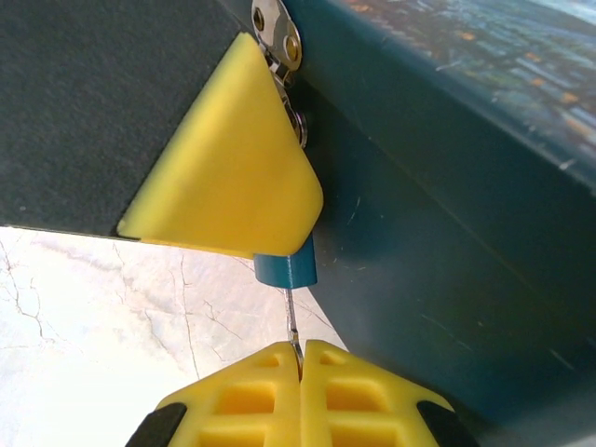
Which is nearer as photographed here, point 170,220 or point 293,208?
point 170,220

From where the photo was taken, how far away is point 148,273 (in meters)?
0.185

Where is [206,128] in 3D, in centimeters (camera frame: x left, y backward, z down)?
(1.2, -4.9, -1.3)

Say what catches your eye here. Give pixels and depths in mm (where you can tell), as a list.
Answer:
- thin grey key (291, 321)
- padlock (284, 270): 82 mm

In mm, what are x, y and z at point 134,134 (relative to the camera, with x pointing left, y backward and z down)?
(20, -46, -11)

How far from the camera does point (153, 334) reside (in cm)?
16.8

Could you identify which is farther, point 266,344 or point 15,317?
point 15,317

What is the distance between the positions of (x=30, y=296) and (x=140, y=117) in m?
0.195

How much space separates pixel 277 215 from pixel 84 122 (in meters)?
0.034

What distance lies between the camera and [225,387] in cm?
7.0

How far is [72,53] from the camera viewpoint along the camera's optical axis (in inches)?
1.62

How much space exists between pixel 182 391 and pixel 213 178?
42 mm

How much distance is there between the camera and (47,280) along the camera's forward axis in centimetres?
19.4

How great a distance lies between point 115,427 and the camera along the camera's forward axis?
151 millimetres

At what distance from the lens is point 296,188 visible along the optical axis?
2.69 inches

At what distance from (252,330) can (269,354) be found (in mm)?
80

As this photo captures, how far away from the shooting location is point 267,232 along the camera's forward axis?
0.217 feet
